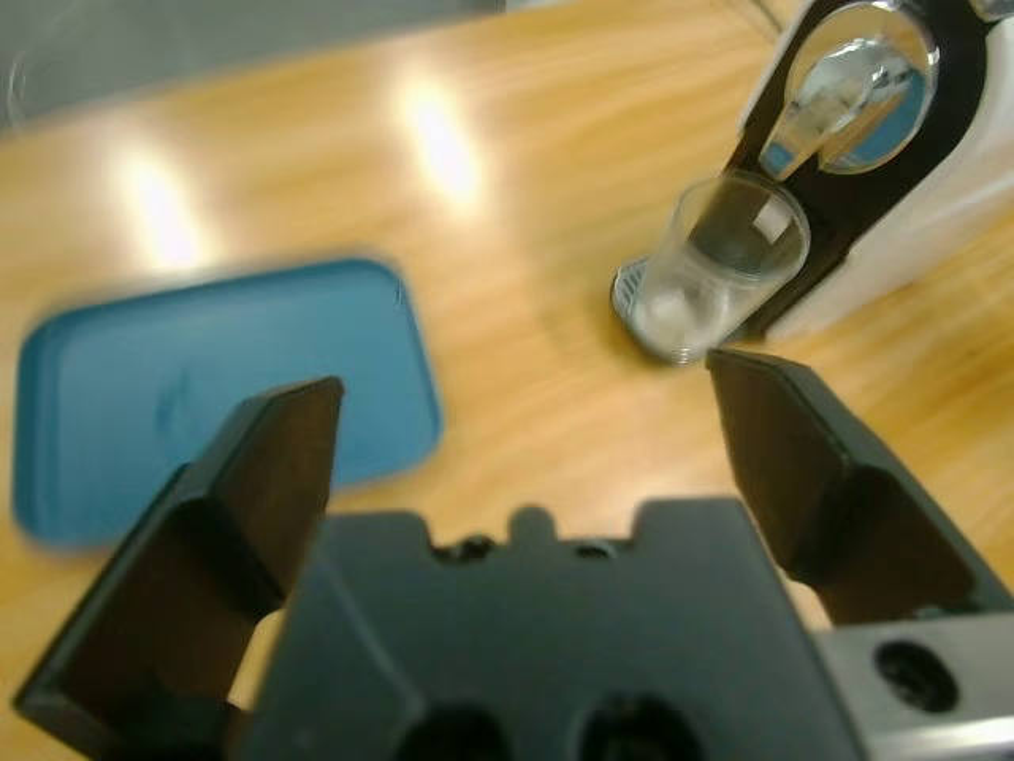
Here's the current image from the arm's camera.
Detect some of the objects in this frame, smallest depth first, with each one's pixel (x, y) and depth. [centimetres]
blue tray: [116, 397], 28.6 cm
clear glass cup: [732, 240], 29.2 cm

